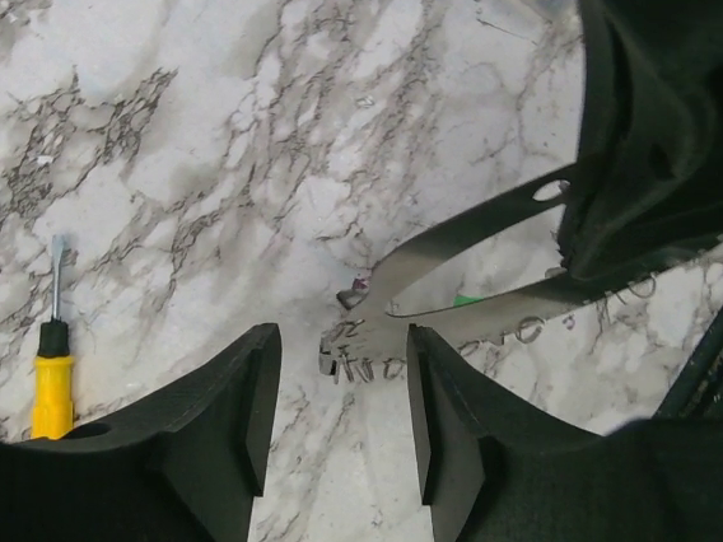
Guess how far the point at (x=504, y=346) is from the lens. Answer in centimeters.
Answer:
The point at (x=504, y=346) sits about 31.6 centimeters away.
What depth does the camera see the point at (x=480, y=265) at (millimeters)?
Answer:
Depth: 318 millimeters.
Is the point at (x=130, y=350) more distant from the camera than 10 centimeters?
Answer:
yes
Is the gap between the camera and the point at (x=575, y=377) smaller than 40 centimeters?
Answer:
yes
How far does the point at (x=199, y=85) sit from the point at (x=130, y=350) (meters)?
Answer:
Approximately 0.163 meters.
